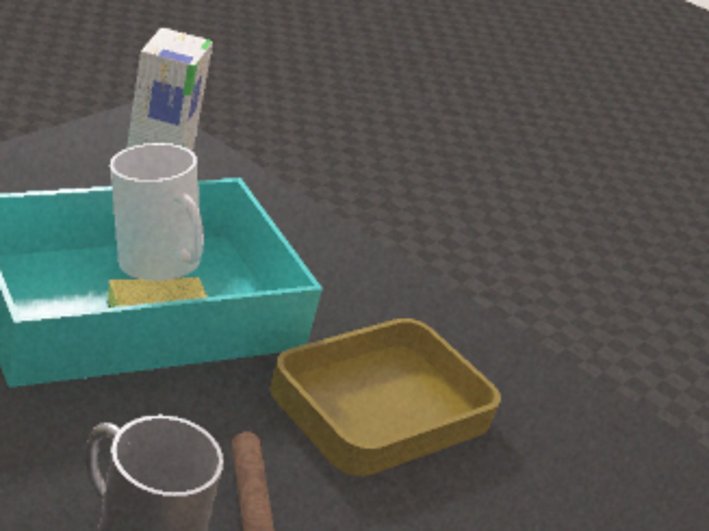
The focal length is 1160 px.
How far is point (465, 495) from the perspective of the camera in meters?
1.034

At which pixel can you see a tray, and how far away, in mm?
(382,395), 1114 mm

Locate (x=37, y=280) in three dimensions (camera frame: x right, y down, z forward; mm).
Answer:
(-315, 15, 1127)

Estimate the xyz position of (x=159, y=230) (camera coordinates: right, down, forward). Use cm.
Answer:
(-18.6, -3.3, 109.4)

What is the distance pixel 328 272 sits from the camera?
1.271 m

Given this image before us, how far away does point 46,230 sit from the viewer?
115.5 centimetres

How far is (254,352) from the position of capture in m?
1.117

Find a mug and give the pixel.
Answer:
[157, 211]

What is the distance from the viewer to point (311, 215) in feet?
4.459

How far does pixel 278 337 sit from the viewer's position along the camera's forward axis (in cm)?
112.0

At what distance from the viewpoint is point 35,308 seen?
1.091 m

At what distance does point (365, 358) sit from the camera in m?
1.154
